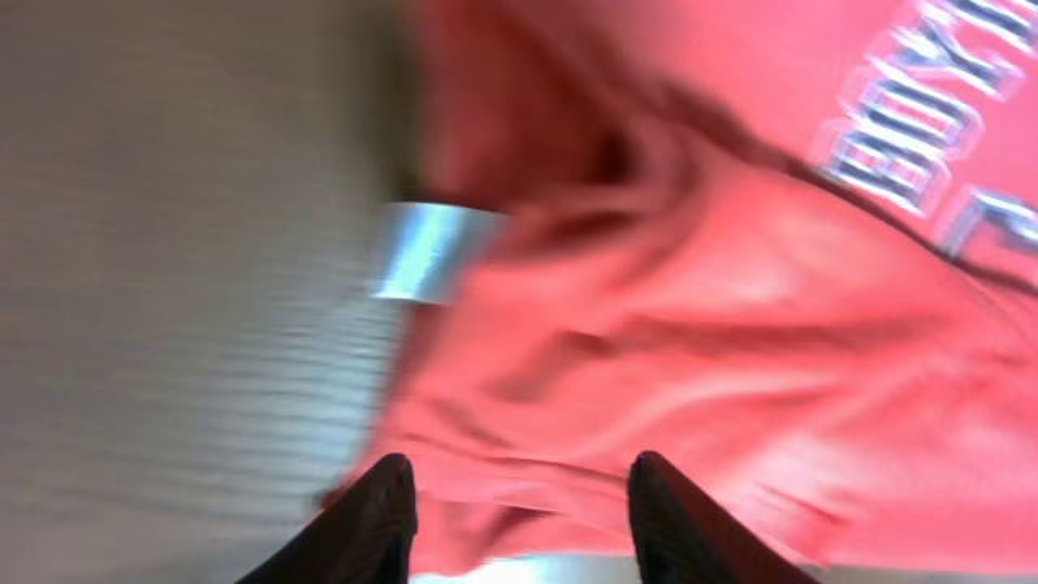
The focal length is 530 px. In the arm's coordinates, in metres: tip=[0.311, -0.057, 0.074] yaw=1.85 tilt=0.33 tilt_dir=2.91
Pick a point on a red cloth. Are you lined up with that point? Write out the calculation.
Red cloth: pixel (704, 315)
Where the gripper would land: (478, 350)
Offset right in the picture ≈ 0.080 m
Offset up in the picture ≈ 0.010 m
Picture right, in the arm's axes = (cos(yaw), sin(yaw)) = (cos(1.85), sin(1.85)) = (-0.276, 0.961)
Picture up, in the arm's axes = (-sin(yaw), cos(yaw)) = (-0.961, -0.276)
Move = offset right × picture right + offset up × picture up = 0.080 × (-0.276, 0.961) + 0.010 × (-0.961, -0.276) = (-0.032, 0.074) m
Target = tip + move = (0.311, -0.057) + (-0.032, 0.074) = (0.279, 0.017) m
Distance to move = √((-0.032)² + 0.074²) = 0.081 m
Lined up (within 0.02 m)? 0.081 ≥ 0.02, so no
